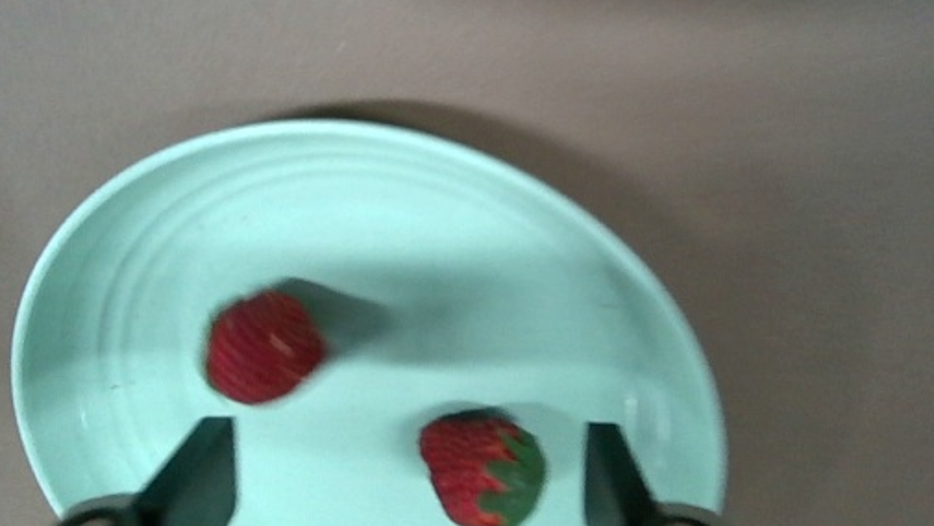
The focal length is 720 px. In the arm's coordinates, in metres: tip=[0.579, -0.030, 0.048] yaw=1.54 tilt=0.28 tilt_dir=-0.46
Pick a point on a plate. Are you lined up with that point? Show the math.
Plate: pixel (520, 310)
Spot straight below the gripper: (436, 369)
Offset right in the image ≈ 0.024 m
Offset up in the image ≈ 0.021 m
Image right, in the arm's axes = (cos(yaw), sin(yaw)) = (cos(1.54), sin(1.54)) = (0.031, 1.000)
Image up, in the arm's axes = (-sin(yaw), cos(yaw)) = (-1.000, 0.031)
Move = offset right · image right + offset up · image up = 0.024 · (0.031, 1.000) + 0.021 · (-1.000, 0.031) = (-0.020, 0.025) m
New position = tip + move = (0.579, -0.030) + (-0.020, 0.025) = (0.559, -0.005) m
Distance to move = √((-0.020)² + 0.025²) = 0.032 m
Lined up (within 0.02 m)? 0.032 ≥ 0.02, so no
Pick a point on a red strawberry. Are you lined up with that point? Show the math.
Red strawberry: pixel (483, 462)
Spot straight below the gripper: (436, 369)
Offset right in the image ≈ 0.015 m
Offset up in the image ≈ -0.015 m
Image right, in the arm's axes = (cos(yaw), sin(yaw)) = (cos(1.54), sin(1.54)) = (0.031, 1.000)
Image up, in the arm's axes = (-sin(yaw), cos(yaw)) = (-1.000, 0.031)
Move = offset right · image right + offset up · image up = 0.015 · (0.031, 1.000) + (-0.015) · (-1.000, 0.031) = (0.015, 0.015) m
New position = tip + move = (0.579, -0.030) + (0.015, 0.015) = (0.594, -0.015) m
Distance to move = √(0.015² + 0.015²) = 0.021 m
Lined up (within 0.02 m)? 0.021 ≥ 0.02, so no
